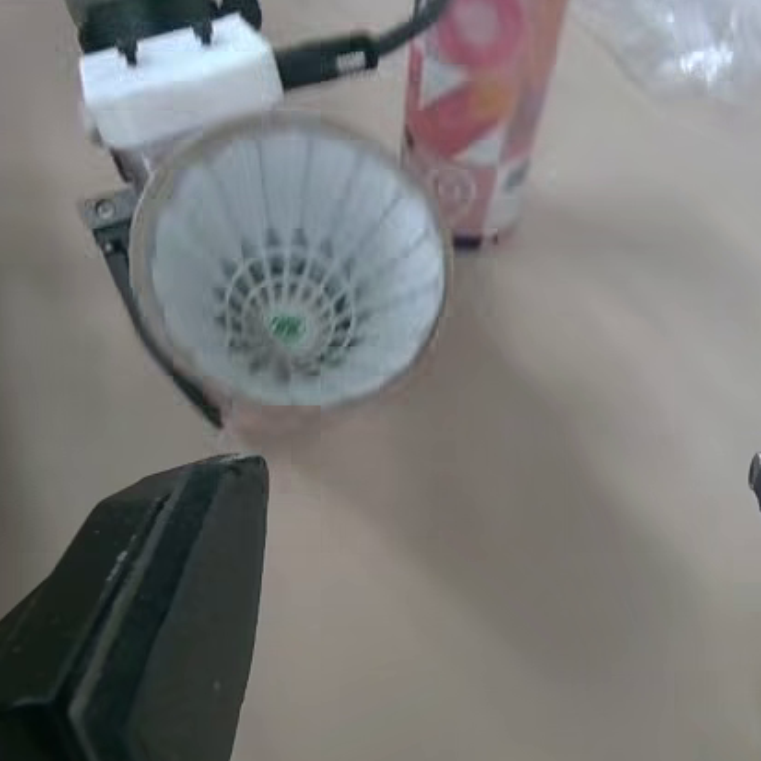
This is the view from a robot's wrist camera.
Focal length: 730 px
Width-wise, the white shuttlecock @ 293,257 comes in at 6.9 centimetres.
